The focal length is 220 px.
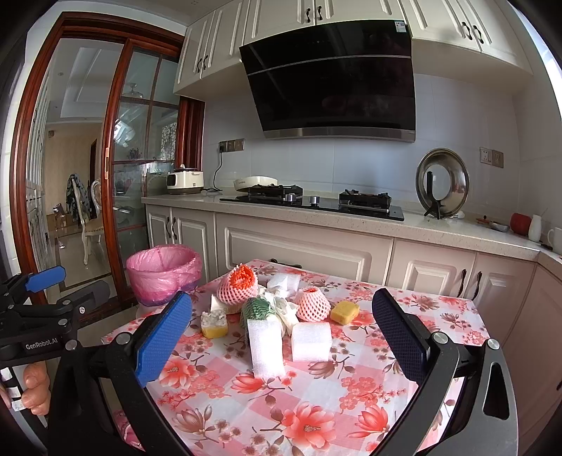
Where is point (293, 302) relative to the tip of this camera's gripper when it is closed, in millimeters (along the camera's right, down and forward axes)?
(23, 126, 351)

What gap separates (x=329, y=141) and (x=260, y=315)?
112.0cm

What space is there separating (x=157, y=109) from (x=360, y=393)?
2034 millimetres

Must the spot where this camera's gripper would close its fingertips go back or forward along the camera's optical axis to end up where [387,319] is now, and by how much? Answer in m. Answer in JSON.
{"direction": "back", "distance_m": 0.037}

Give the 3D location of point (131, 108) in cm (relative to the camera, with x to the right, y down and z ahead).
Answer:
(-115.1, -94.1, 115.4)

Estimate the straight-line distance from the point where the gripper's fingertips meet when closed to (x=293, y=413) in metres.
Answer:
0.25

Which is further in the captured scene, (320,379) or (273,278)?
(273,278)

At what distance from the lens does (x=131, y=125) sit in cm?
119.9

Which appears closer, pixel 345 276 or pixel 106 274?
pixel 345 276

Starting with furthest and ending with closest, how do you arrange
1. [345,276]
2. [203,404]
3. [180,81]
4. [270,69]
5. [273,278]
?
[180,81]
[270,69]
[345,276]
[273,278]
[203,404]

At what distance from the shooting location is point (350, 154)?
114.7 centimetres

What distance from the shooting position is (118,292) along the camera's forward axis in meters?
1.27

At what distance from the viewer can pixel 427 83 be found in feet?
2.62

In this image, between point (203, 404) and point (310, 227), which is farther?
point (310, 227)

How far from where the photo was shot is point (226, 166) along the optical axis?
160.9 cm

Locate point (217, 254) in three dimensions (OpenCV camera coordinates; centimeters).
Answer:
(-31.3, 10.7, 100.4)

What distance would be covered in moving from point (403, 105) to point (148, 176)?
179.2 cm

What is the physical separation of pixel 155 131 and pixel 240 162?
31.54 inches

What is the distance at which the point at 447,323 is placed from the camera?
0.40m

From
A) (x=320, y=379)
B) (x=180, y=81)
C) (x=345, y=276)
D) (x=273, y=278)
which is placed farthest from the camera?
(x=180, y=81)

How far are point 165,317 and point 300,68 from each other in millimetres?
1206

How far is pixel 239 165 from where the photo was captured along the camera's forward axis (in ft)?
5.07

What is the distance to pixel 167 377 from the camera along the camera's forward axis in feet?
0.88

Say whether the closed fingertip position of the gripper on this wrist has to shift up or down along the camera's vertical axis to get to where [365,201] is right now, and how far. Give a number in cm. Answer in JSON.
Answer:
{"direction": "up", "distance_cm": 16.2}

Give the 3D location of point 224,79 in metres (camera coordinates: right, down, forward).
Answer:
(-0.395, -1.042, 1.169)

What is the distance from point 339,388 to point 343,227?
1.546ft

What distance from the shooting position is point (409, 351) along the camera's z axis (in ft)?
0.23
